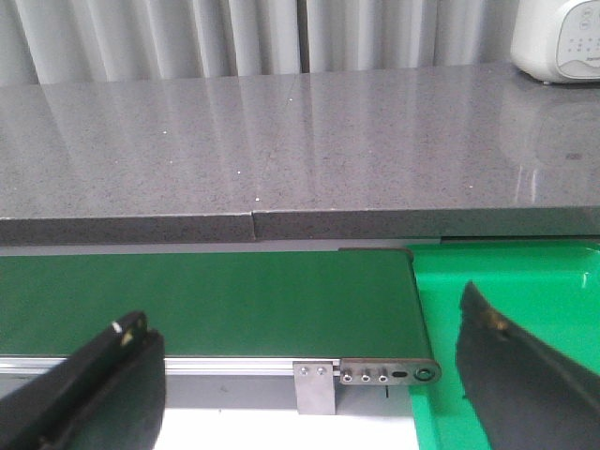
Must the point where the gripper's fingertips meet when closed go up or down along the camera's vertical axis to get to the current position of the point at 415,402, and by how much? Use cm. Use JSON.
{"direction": "down", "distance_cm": 12.6}

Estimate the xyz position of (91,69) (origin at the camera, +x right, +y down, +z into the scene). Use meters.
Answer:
(-0.505, -0.355, 1.144)

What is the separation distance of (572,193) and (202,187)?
44.3 cm

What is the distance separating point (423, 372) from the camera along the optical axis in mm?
375

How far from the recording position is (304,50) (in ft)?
3.493

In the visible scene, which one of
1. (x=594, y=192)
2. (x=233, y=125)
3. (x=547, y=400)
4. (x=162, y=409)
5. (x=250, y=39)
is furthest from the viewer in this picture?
(x=250, y=39)

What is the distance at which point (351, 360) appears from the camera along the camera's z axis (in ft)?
1.246

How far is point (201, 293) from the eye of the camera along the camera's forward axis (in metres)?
0.462

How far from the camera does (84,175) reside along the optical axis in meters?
0.660

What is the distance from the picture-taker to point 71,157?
722mm

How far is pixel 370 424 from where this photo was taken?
0.407m

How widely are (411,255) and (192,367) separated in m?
0.251

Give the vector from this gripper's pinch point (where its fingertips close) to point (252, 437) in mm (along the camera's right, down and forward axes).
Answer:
(-41, 162, 288)

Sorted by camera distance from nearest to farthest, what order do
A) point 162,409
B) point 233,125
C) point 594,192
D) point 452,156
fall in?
point 162,409
point 594,192
point 452,156
point 233,125

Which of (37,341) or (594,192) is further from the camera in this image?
(594,192)

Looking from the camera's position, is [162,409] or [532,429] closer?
[532,429]

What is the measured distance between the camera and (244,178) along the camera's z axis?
2.035ft

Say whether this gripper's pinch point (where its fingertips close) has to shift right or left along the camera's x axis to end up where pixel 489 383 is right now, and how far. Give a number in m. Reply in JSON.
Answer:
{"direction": "right", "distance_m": 0.038}

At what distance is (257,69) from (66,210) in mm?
643

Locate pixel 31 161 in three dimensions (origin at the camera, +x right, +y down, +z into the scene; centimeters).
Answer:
(-40.9, -8.1, 71.7)

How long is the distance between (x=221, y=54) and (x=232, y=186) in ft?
1.959

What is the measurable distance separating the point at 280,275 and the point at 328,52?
723mm

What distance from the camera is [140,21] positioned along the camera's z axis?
106.4 cm

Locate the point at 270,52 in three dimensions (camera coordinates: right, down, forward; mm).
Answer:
(-62, -375, 1077)

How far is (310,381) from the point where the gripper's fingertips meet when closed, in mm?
298

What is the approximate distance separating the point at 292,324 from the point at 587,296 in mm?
342

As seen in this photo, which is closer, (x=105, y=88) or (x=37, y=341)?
(x=37, y=341)
